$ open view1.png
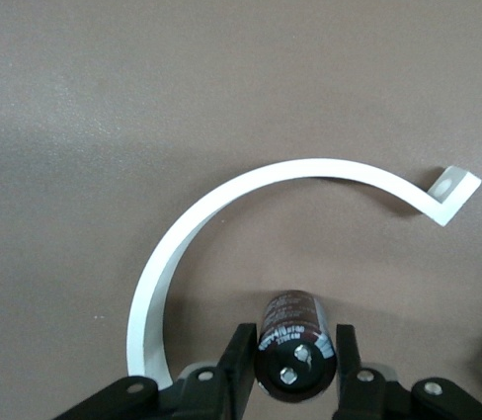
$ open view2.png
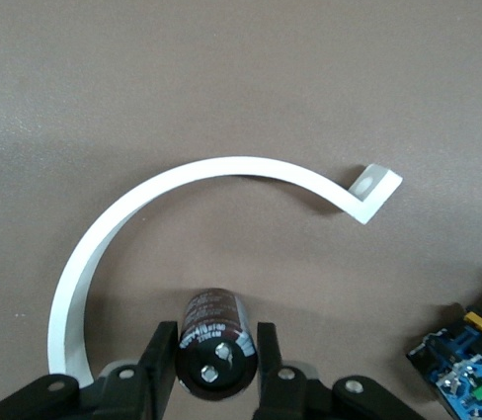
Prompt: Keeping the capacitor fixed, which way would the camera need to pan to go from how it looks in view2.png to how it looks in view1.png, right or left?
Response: left

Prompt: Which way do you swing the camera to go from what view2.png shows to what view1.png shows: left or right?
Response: left

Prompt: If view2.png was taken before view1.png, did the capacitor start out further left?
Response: yes

